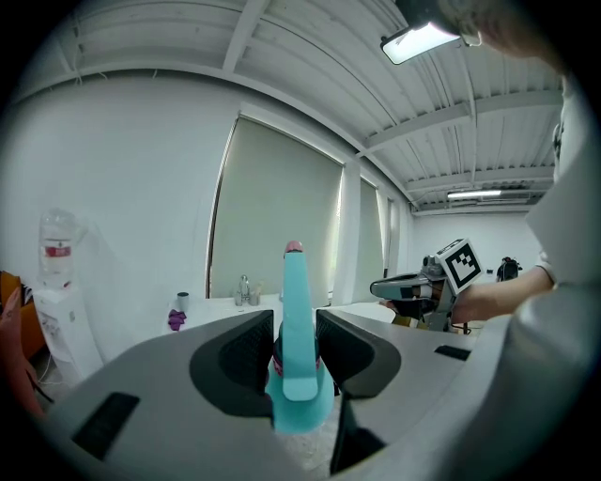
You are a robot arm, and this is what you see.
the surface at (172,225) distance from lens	753mm
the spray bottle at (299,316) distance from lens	71mm
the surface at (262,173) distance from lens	1249mm
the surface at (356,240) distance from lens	1827mm
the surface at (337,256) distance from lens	1803mm
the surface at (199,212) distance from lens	854mm
